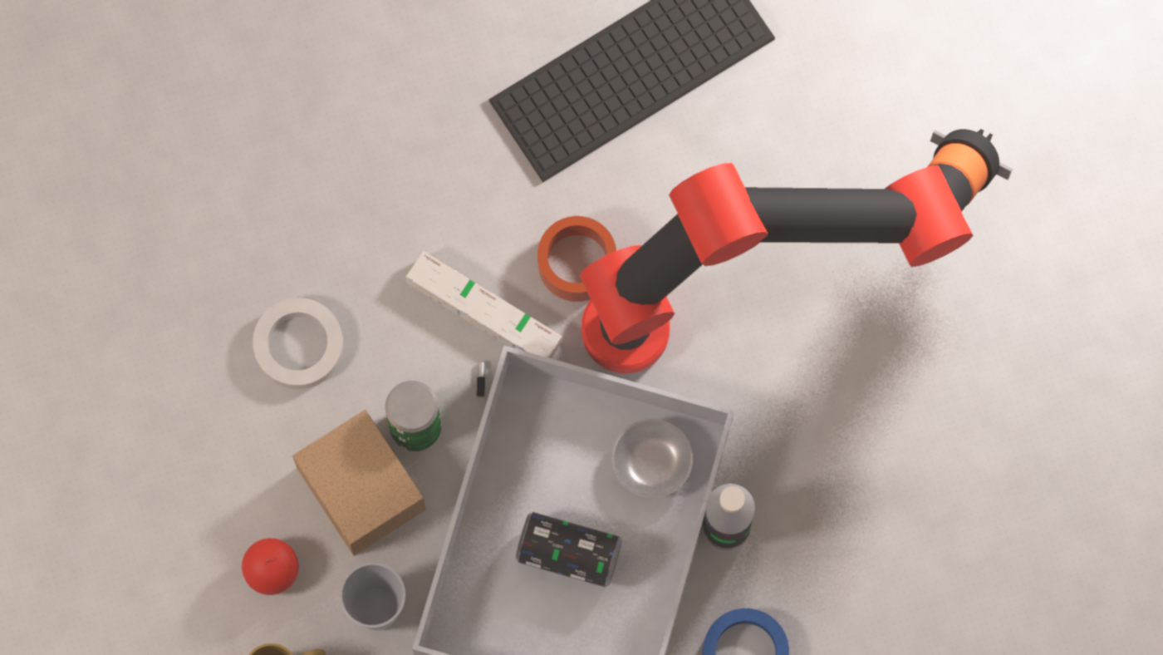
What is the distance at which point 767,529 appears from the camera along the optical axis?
4.83 m

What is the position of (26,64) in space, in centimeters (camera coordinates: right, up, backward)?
(-72.1, 34.1, -497.5)

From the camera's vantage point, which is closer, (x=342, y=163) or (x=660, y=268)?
(x=660, y=268)

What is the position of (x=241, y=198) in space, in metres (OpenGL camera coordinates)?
(-0.438, 0.166, -4.933)

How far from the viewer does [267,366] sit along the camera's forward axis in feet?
15.93

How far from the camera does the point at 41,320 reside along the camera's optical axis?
4894mm

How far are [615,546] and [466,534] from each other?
0.20 metres

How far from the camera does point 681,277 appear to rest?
460.1 centimetres

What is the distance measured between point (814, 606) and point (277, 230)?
84.0 centimetres

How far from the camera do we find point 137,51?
4980mm

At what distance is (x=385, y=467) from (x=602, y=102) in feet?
1.86

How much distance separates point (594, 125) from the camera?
4.94 metres

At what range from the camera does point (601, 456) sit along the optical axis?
484.9 centimetres

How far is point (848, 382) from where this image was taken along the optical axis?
4876mm

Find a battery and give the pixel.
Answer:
(481, 379)

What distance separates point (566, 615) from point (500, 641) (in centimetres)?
8.9

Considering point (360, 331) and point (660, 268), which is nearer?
point (660, 268)
